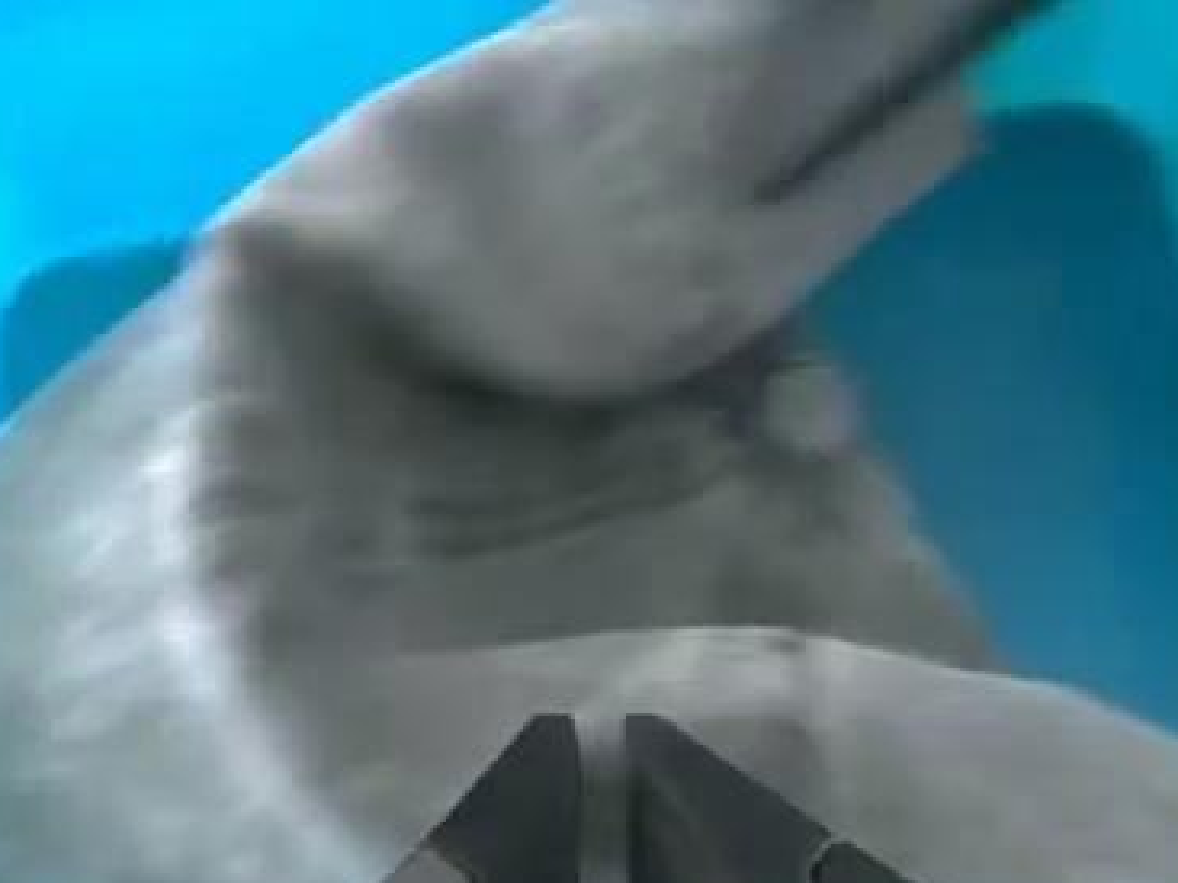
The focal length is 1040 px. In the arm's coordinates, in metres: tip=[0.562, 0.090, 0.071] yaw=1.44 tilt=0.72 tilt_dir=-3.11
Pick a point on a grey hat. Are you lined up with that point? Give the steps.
Grey hat: at (431, 550)
Going straight down, the gripper lands at: (632, 856)
Error right in the picture ≈ -0.029 m
Error up in the picture ≈ 0.045 m
Picture right, in the arm's axes = (cos(yaw), sin(yaw)) = (cos(1.44), sin(1.44)) = (0.130, 0.991)
Picture up, in the arm's axes = (-sin(yaw), cos(yaw)) = (-0.991, 0.130)
Move = error right × picture right + error up × picture up = -0.029 × (0.130, 0.991) + 0.045 × (-0.991, 0.130) = (-0.048, -0.023) m
Goal = tip + move = (0.562, 0.090) + (-0.048, -0.023) = (0.514, 0.067) m
Length of the move = √((-0.048)² + (-0.023)²) = 0.053 m
Lined up (within 0.02 m)? 0.053 ≥ 0.02, so no
